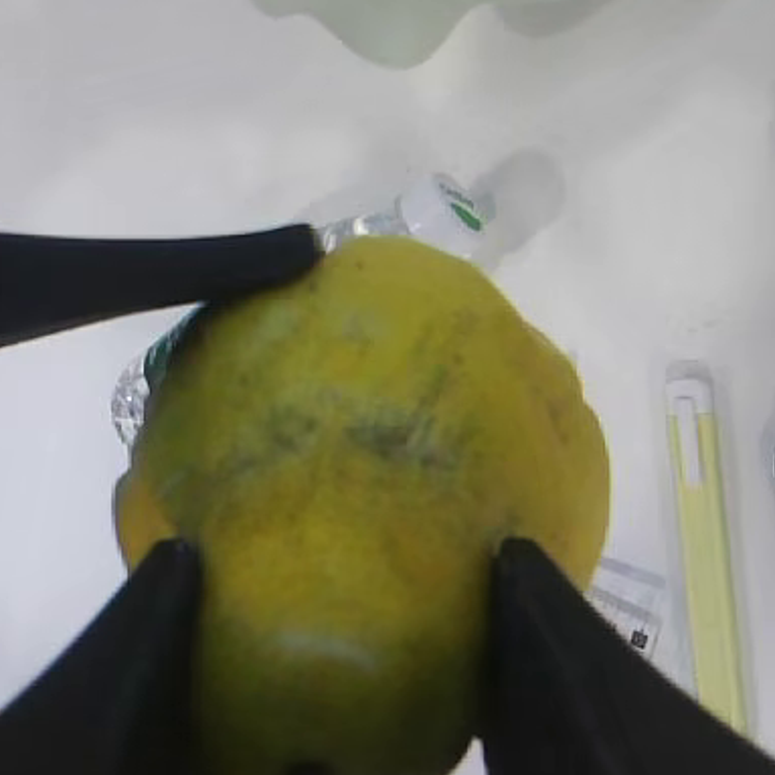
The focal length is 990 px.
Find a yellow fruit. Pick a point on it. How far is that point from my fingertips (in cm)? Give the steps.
Where the fingertips would meet: pixel (336, 565), depth ≈ 12.1 cm
Yellow fruit: pixel (357, 425), depth ≈ 11.5 cm
Ahead = object depth - fingertip depth = 11.5 - 12.1 = -0.6 cm
Right of the fingertips ≈ 0.2 cm
Down from the fingertips ≈ -1.7 cm
Distance = √(ahead² + right² + down²) = √((-0.6)² + 0.2² + (-1.7)²) = 1.8 cm
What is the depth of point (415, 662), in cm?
10.0
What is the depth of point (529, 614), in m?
0.095
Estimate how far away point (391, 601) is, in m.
0.101
